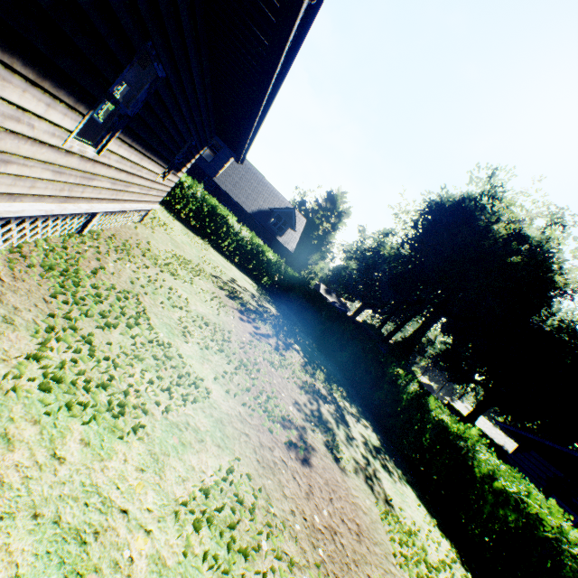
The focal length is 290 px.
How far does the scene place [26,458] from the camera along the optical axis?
7.50ft

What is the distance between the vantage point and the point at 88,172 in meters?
4.42

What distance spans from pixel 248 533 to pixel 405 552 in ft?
12.0

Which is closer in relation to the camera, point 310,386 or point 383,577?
point 383,577

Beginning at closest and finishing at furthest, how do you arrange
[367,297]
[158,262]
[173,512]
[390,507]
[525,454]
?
[173,512] → [390,507] → [158,262] → [525,454] → [367,297]

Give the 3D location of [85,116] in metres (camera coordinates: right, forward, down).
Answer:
(-2.36, 3.36, -2.00)

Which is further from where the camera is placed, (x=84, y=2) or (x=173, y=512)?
(x=173, y=512)

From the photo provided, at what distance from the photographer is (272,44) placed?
314cm

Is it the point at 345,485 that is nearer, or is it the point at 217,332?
the point at 345,485

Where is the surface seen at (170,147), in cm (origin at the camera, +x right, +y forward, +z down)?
(-289, 704, -344)

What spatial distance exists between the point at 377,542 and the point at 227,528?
3.09 m

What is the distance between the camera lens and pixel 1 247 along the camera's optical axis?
4062mm

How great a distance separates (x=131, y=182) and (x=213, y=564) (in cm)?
686

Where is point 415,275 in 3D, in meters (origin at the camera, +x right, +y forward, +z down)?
(21.46, 48.88, -2.21)

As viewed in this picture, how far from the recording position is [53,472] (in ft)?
7.70

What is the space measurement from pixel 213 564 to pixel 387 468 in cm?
698

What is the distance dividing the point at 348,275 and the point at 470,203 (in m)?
36.2

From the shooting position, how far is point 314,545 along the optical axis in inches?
151

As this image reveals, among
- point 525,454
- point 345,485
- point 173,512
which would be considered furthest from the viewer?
point 525,454

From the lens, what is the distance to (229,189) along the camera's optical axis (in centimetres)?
2814

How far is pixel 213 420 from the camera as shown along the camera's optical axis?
441 centimetres

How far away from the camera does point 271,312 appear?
14484 millimetres

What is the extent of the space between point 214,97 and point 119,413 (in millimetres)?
7054
